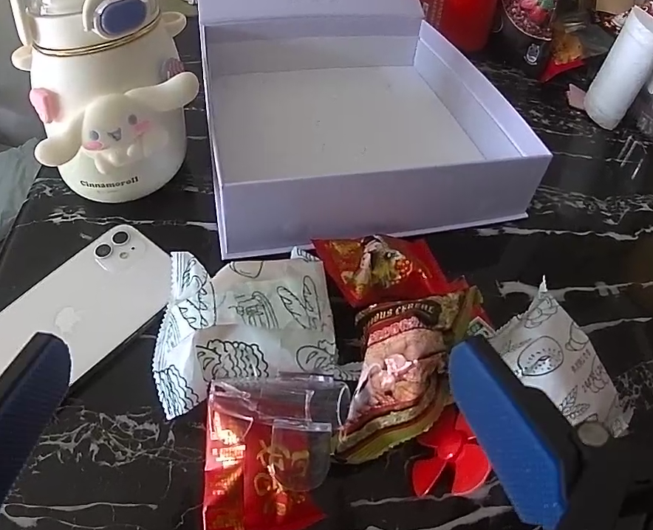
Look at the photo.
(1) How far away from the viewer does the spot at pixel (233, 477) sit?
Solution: approximately 6.8 inches
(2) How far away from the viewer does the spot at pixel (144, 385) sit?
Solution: approximately 8.5 inches
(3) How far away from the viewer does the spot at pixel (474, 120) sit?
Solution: approximately 14.2 inches
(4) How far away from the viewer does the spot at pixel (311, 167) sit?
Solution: approximately 13.0 inches
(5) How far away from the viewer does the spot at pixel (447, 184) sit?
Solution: approximately 10.6 inches
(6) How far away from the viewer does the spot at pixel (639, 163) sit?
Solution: approximately 15.5 inches
